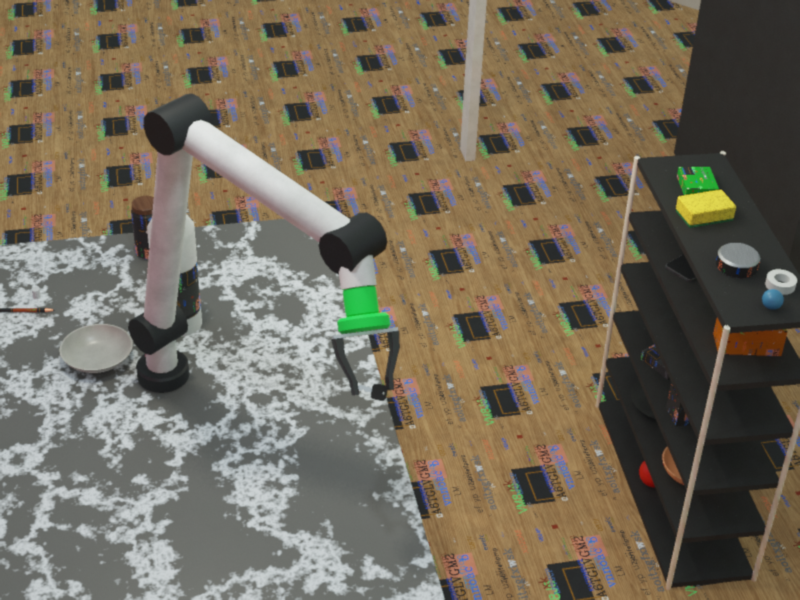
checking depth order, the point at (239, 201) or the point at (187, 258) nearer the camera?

point at (187, 258)

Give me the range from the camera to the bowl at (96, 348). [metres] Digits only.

2.64

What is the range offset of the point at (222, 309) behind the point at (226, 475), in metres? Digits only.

0.37

